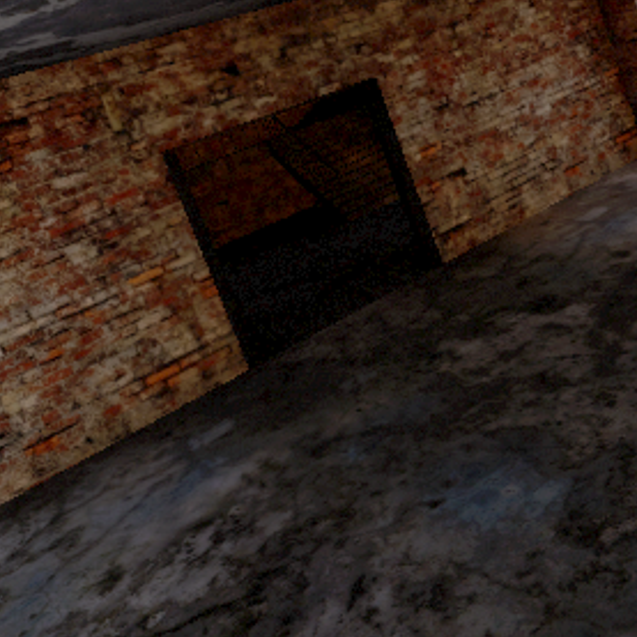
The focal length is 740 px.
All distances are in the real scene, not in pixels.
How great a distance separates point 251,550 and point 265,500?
0.48 m

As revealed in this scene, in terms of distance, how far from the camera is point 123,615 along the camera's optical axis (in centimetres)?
435

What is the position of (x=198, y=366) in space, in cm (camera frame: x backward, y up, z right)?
(-718, -36, -104)

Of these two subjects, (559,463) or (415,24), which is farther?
(415,24)

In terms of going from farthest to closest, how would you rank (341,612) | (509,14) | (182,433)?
1. (509,14)
2. (182,433)
3. (341,612)

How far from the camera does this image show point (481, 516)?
374 cm

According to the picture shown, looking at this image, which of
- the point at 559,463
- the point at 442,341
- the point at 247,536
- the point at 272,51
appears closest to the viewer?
the point at 559,463

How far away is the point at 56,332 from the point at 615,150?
22.6 feet

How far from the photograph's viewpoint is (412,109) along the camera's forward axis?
7.77 m

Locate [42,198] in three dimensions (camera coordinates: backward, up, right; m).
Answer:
(-6.46, 1.07, -2.28)

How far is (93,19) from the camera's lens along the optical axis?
16.6 ft

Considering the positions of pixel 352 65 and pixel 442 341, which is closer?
pixel 442 341

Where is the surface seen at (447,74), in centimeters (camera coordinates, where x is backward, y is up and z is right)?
(-790, 279, 147)

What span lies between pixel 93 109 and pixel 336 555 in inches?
175

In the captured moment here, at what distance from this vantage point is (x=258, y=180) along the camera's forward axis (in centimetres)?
1654

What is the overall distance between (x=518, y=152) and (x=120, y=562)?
5994mm

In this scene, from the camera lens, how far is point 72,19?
4.87m

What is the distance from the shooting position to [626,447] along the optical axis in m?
3.71

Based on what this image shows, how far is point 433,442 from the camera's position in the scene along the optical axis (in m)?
4.59

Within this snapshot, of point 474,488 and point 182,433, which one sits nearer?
point 474,488

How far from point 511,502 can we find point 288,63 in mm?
5017

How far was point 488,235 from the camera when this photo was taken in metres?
8.35

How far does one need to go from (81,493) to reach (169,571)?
6.19 feet
